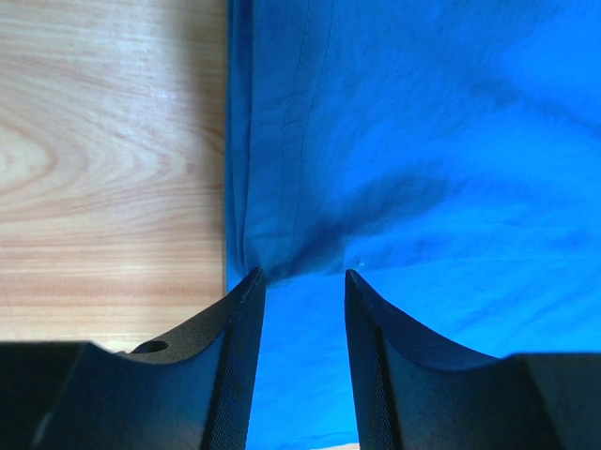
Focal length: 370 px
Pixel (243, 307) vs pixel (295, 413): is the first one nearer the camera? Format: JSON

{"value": true}

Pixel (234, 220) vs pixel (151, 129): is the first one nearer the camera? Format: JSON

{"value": false}

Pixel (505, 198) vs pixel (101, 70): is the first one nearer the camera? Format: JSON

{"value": false}

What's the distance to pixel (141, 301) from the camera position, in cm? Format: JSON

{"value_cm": 17.0}

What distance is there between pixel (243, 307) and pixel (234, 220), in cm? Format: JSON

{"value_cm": 5.3}

